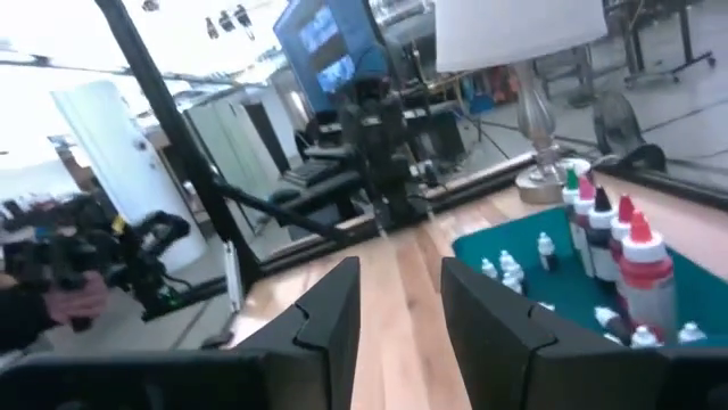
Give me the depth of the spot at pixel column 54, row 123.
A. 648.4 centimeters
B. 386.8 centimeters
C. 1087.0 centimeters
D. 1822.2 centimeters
B
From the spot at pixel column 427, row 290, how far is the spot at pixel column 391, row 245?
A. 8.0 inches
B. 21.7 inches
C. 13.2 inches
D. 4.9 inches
A
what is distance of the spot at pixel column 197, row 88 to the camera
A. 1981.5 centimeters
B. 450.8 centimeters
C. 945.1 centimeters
B
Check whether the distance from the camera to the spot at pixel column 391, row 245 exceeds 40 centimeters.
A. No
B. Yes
B
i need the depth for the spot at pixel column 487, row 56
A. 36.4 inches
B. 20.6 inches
B
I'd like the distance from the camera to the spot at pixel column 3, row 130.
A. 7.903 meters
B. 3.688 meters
B
